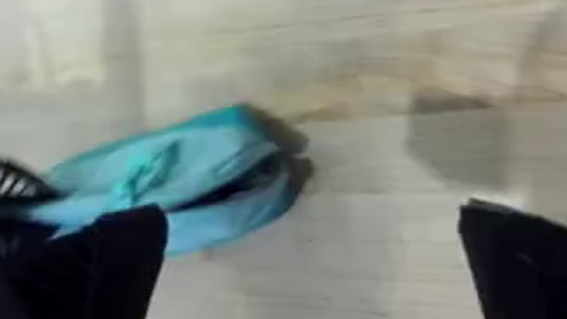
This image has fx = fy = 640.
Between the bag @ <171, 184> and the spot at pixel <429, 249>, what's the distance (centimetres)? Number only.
15.4
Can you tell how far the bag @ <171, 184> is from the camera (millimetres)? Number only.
358
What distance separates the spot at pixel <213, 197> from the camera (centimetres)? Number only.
36.7
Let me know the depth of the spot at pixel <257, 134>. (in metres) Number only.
0.387
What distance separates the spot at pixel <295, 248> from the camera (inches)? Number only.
16.4
